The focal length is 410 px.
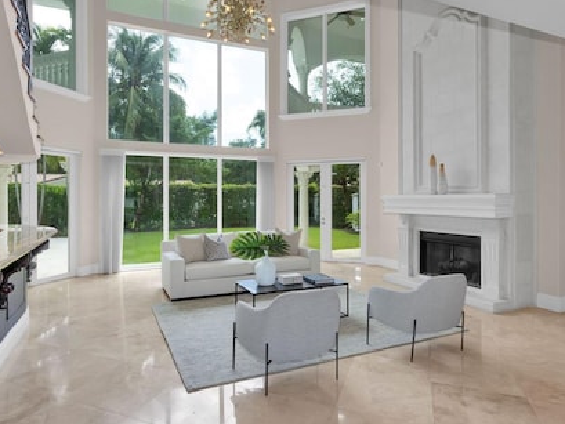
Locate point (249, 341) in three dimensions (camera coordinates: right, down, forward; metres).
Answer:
(-0.27, 1.03, 3.26)

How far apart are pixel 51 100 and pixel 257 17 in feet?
12.1

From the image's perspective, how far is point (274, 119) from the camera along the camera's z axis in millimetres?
9247

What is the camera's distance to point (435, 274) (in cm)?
669

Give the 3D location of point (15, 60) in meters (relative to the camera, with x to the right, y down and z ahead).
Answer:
(-1.84, -1.05, 2.70)

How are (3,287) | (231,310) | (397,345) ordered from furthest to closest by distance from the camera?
1. (231,310)
2. (397,345)
3. (3,287)

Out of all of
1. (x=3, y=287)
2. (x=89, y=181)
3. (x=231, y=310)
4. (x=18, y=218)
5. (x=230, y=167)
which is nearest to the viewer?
(x=3, y=287)

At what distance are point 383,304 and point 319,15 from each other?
24.0 ft

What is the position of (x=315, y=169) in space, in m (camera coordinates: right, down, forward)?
(0.71, -0.96, 9.09)

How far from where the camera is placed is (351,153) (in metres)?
8.70

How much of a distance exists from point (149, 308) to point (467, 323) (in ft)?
12.7

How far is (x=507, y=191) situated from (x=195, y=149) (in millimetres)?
5673

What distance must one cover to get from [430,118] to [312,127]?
286cm

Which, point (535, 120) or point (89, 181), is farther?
point (89, 181)

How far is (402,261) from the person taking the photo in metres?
7.05

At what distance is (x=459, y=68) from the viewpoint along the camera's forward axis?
20.3 ft

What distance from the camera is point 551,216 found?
217 inches

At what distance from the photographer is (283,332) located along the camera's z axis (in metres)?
3.10

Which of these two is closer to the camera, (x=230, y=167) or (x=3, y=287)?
(x=3, y=287)

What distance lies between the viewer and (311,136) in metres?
8.99

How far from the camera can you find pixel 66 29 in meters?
6.94

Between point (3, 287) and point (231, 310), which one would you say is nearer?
point (3, 287)

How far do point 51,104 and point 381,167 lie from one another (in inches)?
243
